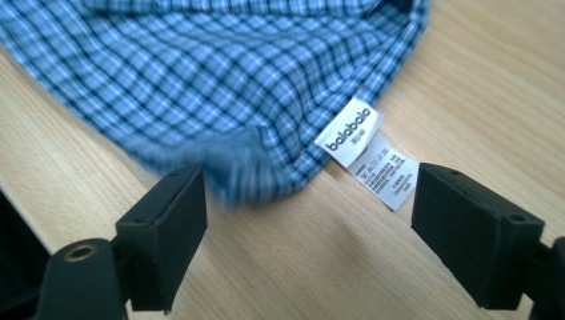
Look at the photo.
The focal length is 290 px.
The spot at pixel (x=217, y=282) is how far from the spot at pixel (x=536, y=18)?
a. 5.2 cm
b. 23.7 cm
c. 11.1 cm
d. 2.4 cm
b
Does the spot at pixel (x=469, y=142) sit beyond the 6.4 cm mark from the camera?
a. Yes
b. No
a
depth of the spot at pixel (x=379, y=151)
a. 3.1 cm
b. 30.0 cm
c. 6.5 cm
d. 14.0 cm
d
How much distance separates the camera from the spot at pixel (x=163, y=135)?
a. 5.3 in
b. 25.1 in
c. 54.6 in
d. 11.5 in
a
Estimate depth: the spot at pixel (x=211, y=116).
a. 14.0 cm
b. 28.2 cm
a
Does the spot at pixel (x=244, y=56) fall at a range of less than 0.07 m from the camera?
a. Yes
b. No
b
